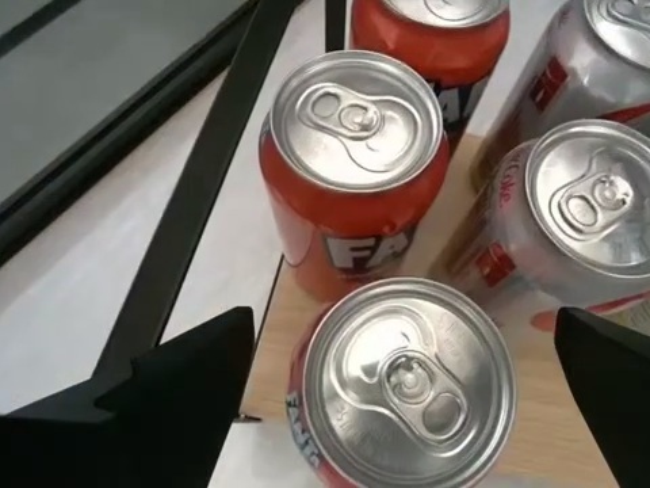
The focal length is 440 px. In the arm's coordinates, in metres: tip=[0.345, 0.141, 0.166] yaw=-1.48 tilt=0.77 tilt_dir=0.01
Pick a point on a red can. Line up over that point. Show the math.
Red can: at (401, 380)
Going straight down, the gripper lands at: (398, 330)
Offset right in the image: about 0.001 m
Offset up in the image: about -0.012 m
Image right, in the arm's axes = (cos(yaw), sin(yaw)) = (cos(-1.48), sin(-1.48)) = (0.091, -0.996)
Image up, in the arm's axes = (-sin(yaw), cos(yaw)) = (0.996, 0.091)
Move = offset right * image right + offset up * image up = 0.001 * (0.091, -0.996) + (-0.012) * (0.996, 0.091) = (-0.012, -0.002) m
Target = tip + move = (0.345, 0.141) + (-0.012, -0.002) = (0.333, 0.139) m
Length of the move = sqrt((-0.012)^2 + (-0.002)^2) = 0.012 m
Lined up already (within 0.02 m)? 0.012 < 0.02, so yes
